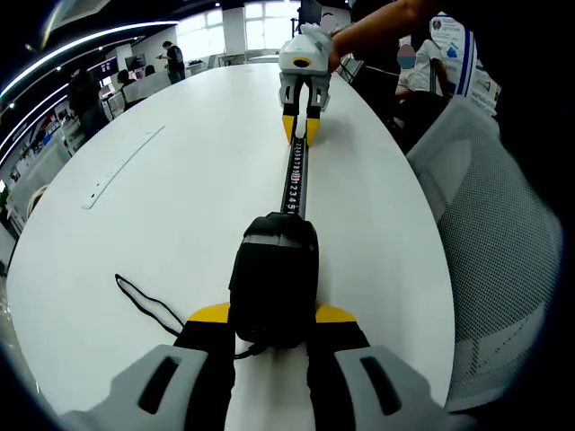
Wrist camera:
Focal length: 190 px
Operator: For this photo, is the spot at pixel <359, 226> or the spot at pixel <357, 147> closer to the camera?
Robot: the spot at pixel <359, 226>
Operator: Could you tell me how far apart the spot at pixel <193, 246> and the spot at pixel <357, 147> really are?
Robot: 30.5 cm
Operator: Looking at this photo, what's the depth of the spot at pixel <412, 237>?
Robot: 19.0 cm
